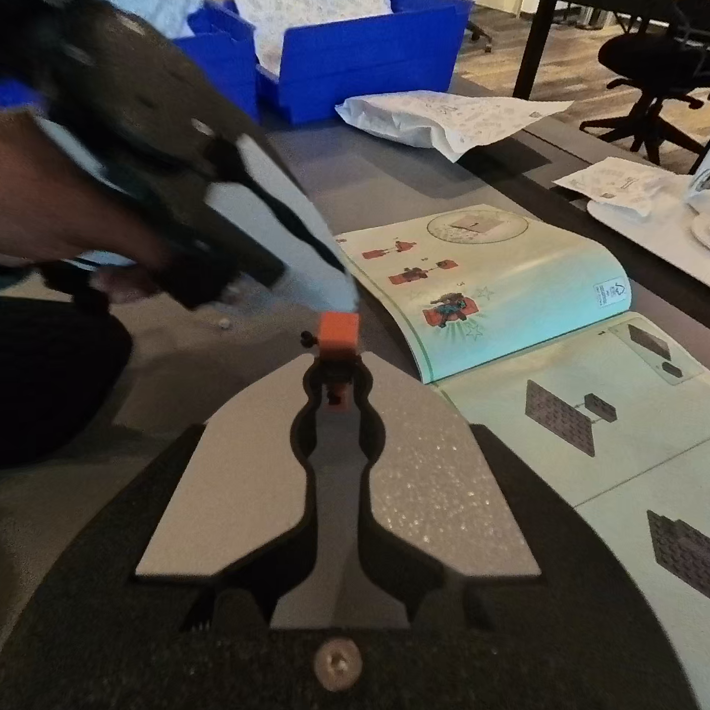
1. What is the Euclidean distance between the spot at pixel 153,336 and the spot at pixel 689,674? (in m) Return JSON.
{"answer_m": 0.343}
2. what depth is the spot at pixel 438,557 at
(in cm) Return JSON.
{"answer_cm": 6.4}
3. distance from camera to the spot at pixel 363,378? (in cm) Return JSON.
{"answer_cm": 11.5}
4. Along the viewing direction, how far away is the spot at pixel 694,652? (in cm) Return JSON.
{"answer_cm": 16.3}
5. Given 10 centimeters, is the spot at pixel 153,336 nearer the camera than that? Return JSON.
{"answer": false}
